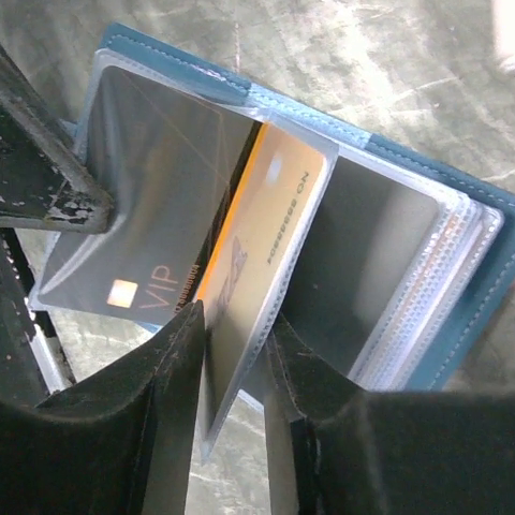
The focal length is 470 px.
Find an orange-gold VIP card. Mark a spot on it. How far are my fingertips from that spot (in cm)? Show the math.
Where the fingertips would meet: at (230, 313), depth ≈ 14.9 cm
Orange-gold VIP card: at (289, 166), depth ≈ 11.8 cm
Ahead = object depth − fingertip depth = 11.8 − 14.9 = -3.1 cm
Right of the fingertips ≈ 1.6 cm
Down from the fingertips ≈ -4.1 cm
Distance = √(ahead² + right² + down²) = √((-3.1)² + 1.6² + (-4.1)²) = 5.4 cm
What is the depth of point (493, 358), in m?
0.150
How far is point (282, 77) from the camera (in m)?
0.158
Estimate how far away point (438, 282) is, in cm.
13.1
